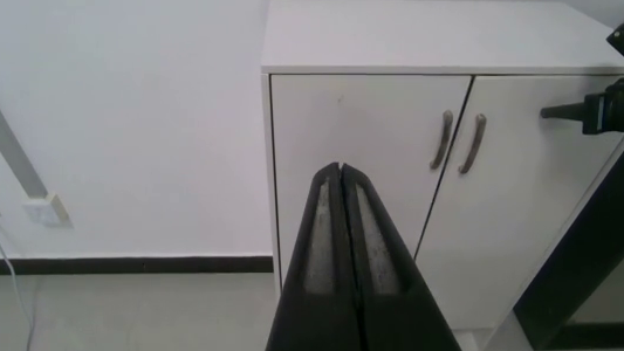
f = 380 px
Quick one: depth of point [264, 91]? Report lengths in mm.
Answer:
Around 415 mm.
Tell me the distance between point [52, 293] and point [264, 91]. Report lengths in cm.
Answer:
roughly 94.4 cm
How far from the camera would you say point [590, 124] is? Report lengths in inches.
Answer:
It's about 15.7 in away.
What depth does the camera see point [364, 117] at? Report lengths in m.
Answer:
Maybe 0.451 m.
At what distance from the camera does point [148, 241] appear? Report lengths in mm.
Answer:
I'd say 966 mm.
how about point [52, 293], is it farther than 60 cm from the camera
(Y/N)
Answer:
Y.
